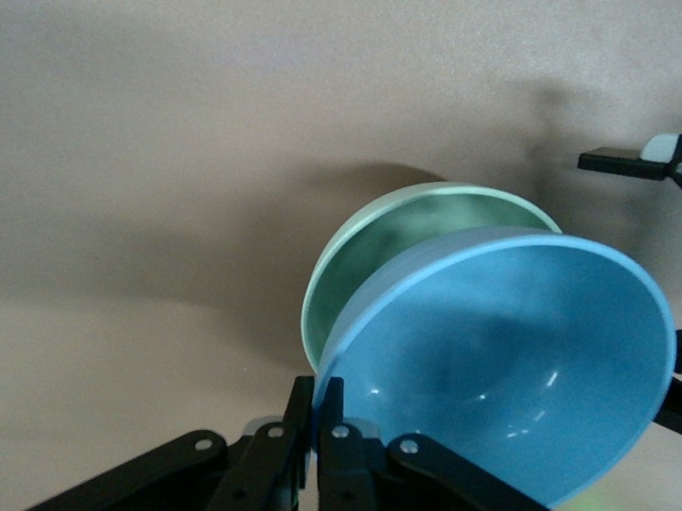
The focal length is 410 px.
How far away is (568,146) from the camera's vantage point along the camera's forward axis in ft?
0.724

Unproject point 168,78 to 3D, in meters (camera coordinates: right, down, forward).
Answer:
(-0.080, -0.083, 0.186)

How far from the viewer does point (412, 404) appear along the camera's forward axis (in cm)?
19.4

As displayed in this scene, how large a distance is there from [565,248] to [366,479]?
11.0cm

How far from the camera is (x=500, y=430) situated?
188 millimetres

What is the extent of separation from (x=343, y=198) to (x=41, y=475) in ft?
0.965

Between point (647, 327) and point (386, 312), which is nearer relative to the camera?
point (647, 327)

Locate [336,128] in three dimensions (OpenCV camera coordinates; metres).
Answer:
(-0.004, -0.065, 0.204)

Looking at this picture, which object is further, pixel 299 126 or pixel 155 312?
pixel 155 312

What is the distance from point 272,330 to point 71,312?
0.115 metres

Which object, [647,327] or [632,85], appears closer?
[647,327]

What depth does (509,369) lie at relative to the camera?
0.191 metres

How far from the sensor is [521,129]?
21.4 cm

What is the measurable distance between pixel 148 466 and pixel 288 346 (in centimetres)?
16.1

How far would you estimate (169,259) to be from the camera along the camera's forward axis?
227mm

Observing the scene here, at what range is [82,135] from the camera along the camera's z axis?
19.3 centimetres

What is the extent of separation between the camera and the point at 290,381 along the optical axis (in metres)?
0.276

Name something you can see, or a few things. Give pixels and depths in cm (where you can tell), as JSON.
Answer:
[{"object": "green bowl", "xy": [394, 245]}, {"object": "blue bowl", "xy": [501, 363], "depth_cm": 19.1}]
